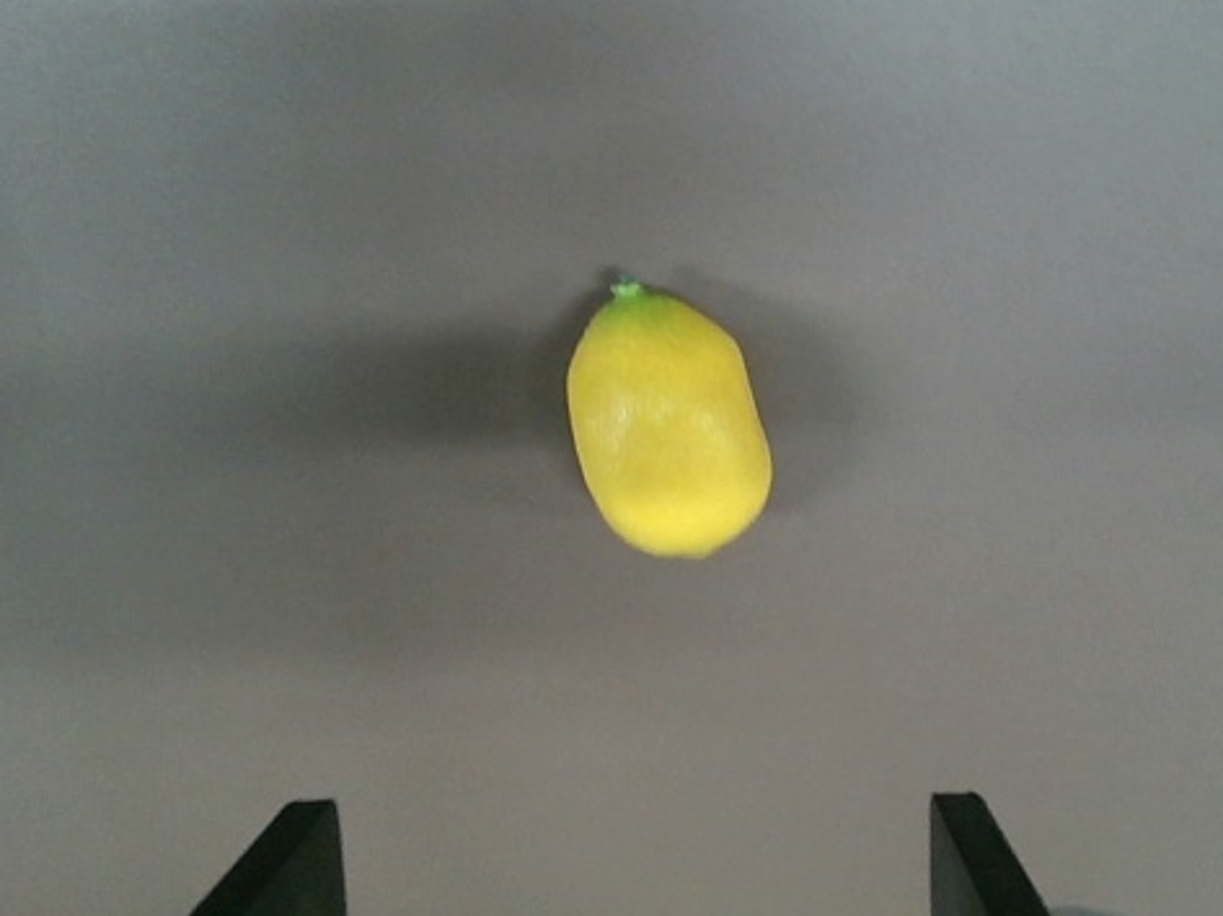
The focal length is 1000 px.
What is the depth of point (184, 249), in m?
0.33
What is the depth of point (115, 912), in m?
0.48
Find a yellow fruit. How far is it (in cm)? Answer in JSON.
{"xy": [665, 425], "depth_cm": 29.4}
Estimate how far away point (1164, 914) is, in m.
0.46
